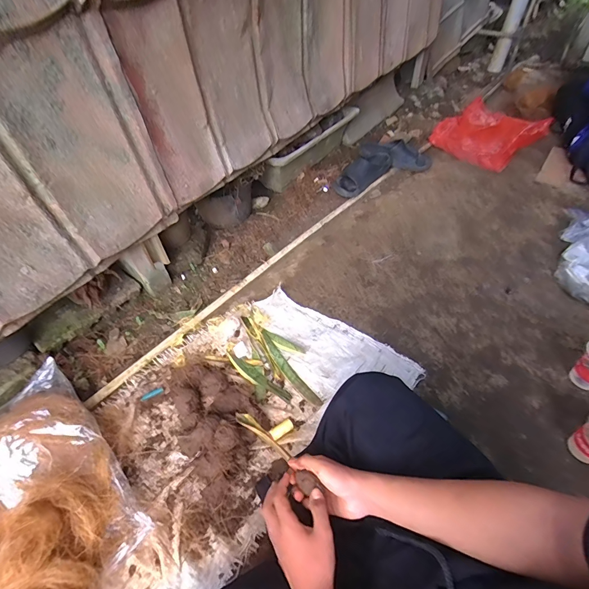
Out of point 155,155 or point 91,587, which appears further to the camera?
point 155,155

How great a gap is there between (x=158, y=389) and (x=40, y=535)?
33.8cm

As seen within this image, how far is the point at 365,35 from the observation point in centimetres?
109.4

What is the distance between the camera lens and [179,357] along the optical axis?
35.59 inches

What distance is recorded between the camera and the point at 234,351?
2.957 feet

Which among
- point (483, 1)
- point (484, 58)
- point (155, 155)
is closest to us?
point (155, 155)

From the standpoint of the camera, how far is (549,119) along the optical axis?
1.760m

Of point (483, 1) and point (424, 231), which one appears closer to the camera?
point (424, 231)

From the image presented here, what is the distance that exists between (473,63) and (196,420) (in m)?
2.488

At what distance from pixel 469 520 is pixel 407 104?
1.776 m

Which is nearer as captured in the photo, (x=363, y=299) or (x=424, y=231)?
(x=363, y=299)

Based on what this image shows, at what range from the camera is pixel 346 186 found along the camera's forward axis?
4.452ft

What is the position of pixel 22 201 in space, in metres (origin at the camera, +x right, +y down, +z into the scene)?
(-0.472, -0.162, 0.596)

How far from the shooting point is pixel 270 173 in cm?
129.0

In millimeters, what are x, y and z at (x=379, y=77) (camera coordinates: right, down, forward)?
(327, -832, 1317)

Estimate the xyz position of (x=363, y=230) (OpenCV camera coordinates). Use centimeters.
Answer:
(25.0, -23.2, 123.8)

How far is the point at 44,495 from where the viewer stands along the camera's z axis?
58.1cm

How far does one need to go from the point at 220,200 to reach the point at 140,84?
47.6 cm

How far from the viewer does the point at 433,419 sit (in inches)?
22.20

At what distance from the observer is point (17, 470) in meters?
0.656

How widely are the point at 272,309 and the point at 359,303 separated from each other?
0.846 feet

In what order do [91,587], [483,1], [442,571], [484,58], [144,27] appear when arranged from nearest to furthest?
[442,571], [91,587], [144,27], [483,1], [484,58]

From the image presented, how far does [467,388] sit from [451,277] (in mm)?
391
